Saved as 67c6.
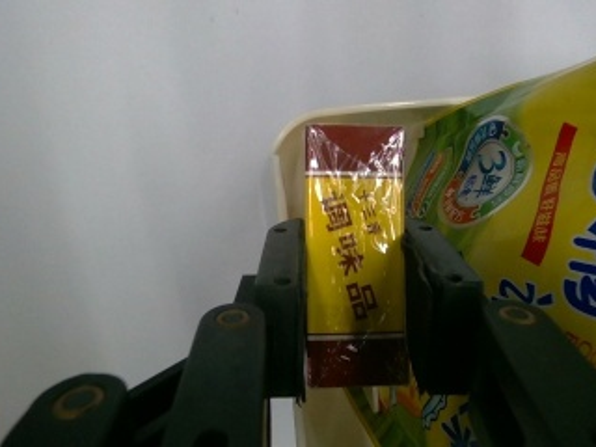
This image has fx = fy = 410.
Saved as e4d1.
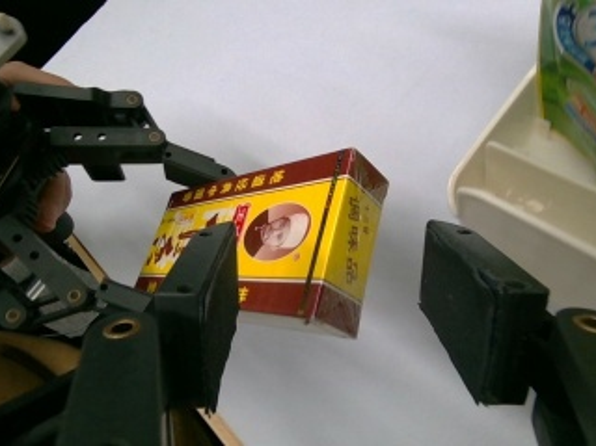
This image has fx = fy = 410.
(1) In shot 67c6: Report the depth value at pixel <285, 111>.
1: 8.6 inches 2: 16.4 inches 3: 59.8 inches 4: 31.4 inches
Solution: 1
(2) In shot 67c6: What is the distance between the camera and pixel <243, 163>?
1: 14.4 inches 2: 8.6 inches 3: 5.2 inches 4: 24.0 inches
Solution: 2
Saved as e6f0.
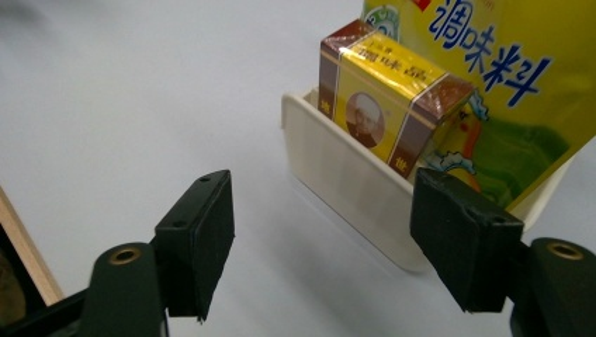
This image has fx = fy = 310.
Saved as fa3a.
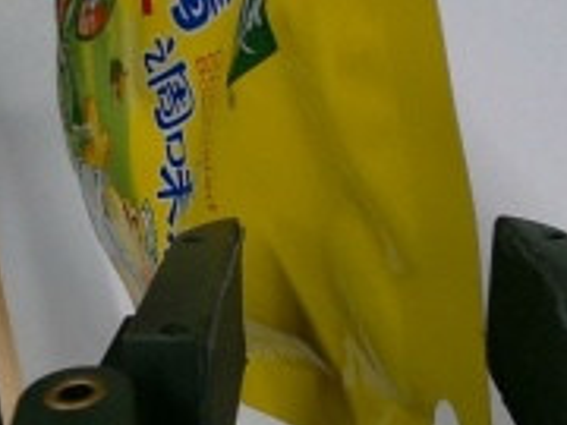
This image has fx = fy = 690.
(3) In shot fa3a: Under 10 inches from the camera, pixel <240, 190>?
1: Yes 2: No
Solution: 1
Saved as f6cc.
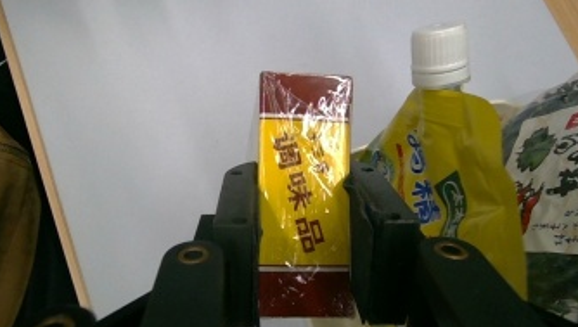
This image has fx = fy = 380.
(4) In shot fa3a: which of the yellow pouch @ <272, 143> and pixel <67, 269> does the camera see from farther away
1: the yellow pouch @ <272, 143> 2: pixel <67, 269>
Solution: 2
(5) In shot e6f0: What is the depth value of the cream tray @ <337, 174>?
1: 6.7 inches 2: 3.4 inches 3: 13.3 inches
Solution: 1
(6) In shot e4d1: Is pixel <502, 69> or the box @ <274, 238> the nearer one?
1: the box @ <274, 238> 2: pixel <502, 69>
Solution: 1
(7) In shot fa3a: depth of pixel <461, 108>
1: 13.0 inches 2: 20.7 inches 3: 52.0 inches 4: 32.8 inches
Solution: 1
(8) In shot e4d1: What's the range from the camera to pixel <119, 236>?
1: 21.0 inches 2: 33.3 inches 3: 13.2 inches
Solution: 3
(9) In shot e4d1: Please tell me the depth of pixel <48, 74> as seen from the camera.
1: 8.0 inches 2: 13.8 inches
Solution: 1
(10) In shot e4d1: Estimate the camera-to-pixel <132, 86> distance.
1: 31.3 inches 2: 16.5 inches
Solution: 2
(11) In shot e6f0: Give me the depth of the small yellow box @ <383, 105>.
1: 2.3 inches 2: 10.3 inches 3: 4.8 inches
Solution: 3
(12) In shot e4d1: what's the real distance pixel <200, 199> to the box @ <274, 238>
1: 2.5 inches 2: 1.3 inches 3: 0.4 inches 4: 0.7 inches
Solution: 1
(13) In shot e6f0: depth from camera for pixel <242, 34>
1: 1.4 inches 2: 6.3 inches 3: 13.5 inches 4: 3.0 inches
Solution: 3
